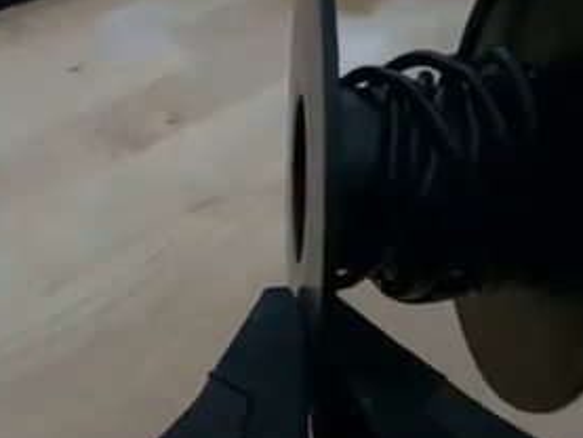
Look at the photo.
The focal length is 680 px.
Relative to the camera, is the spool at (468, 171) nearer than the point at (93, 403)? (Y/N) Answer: Y
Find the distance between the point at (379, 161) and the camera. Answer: 10.6 centimetres
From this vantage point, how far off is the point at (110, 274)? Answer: 23.7 centimetres
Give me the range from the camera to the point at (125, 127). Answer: 30.8 centimetres
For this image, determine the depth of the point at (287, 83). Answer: 35.4 centimetres
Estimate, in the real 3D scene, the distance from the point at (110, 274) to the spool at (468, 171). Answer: 16.2 centimetres
